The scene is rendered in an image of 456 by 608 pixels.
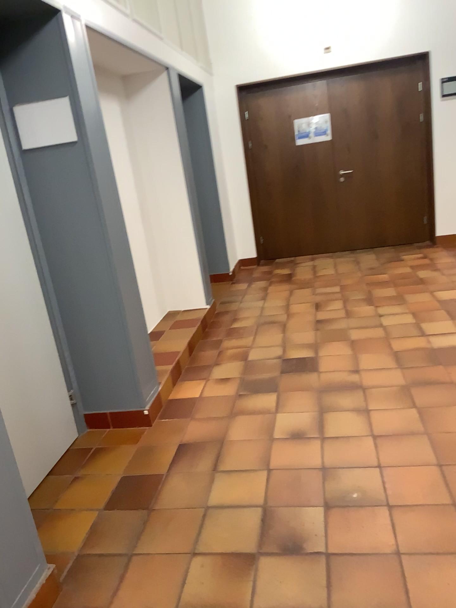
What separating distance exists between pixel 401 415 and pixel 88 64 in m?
2.41

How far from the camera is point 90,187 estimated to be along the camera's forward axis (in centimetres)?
255

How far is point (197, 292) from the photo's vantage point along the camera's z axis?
4.64m

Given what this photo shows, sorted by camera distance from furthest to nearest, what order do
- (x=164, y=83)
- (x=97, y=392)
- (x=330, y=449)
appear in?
(x=164, y=83) > (x=97, y=392) > (x=330, y=449)

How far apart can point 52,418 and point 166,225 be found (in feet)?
7.44

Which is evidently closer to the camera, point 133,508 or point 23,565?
point 23,565

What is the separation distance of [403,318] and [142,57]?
272cm

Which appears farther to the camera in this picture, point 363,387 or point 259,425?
point 363,387

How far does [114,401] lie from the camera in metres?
2.91

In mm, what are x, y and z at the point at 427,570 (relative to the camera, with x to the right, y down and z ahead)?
(666, 905, 1667)

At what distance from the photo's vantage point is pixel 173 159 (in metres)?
4.28

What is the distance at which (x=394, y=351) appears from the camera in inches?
131

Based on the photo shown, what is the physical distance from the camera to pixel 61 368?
2.74 m

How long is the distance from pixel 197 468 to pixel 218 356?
4.45 feet

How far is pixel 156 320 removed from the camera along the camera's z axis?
4484 mm

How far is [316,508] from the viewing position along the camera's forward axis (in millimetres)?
2023

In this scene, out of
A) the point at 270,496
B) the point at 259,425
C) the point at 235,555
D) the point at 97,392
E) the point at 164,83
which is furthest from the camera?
the point at 164,83

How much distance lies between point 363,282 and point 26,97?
11.5ft

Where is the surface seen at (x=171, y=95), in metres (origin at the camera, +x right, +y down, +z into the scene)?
(-0.46, -1.67, 4.14)

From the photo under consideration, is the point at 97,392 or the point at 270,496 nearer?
the point at 270,496

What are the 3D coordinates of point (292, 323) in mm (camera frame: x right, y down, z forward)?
(542, 213, 4172)

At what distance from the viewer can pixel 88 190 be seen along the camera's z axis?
2557 mm

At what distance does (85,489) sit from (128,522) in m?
0.37
